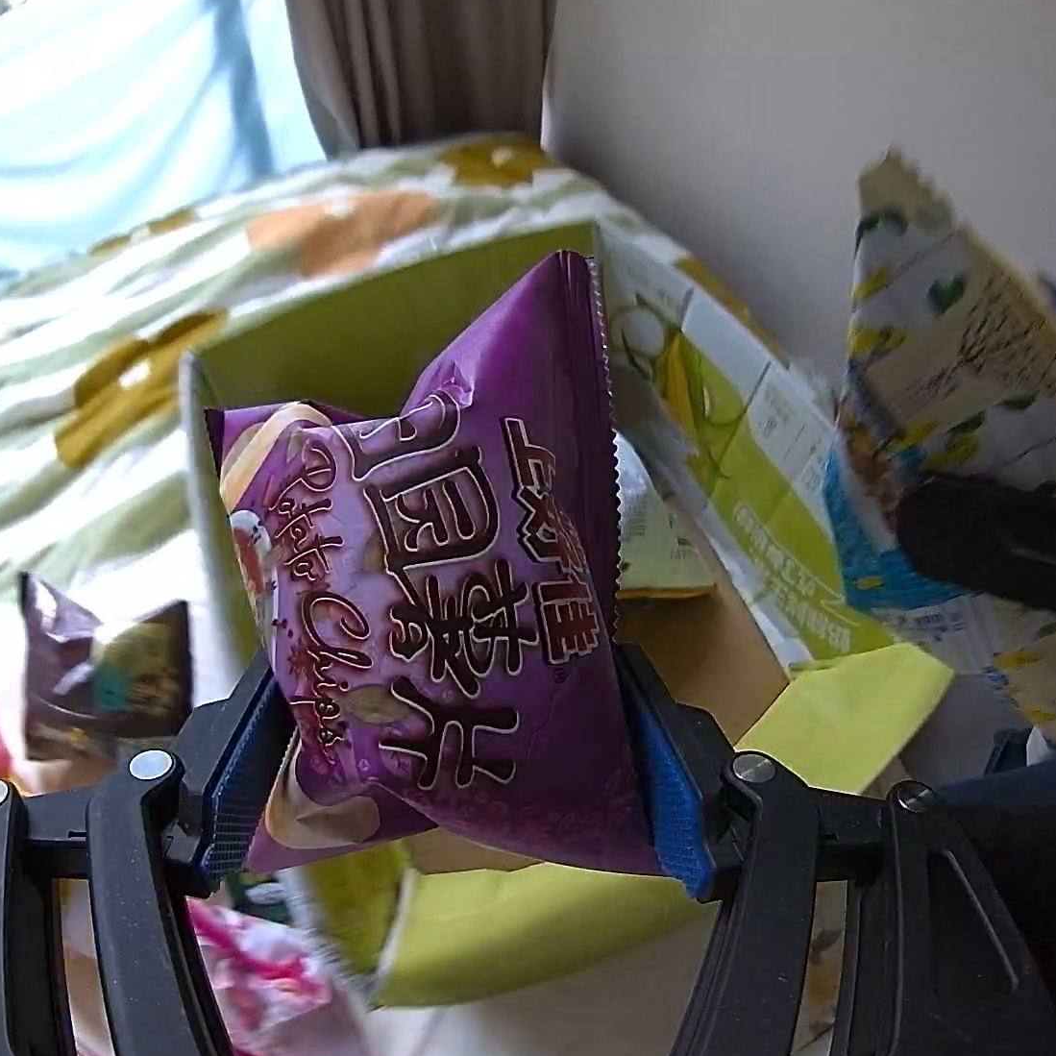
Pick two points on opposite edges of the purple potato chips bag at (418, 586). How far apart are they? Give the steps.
Actual size ~ 6.4 cm
Edges: (254, 608), (619, 561)
Size in pixels = sqrt((619 - 254)**2 + (608 - 561)**2) = 368 px
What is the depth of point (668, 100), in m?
0.83
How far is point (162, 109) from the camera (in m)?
1.03
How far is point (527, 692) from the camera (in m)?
0.09
